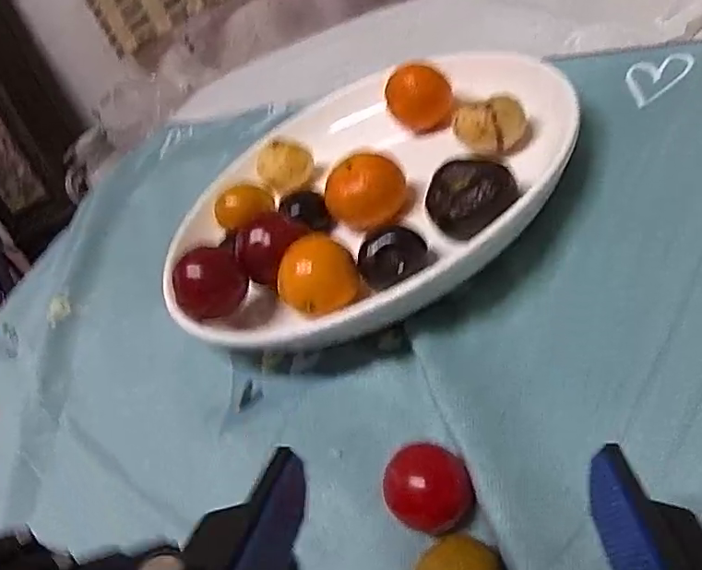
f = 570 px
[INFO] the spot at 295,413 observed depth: 9.8 inches
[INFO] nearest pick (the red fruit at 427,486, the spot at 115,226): the red fruit at 427,486
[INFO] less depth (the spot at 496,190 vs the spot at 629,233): the spot at 629,233
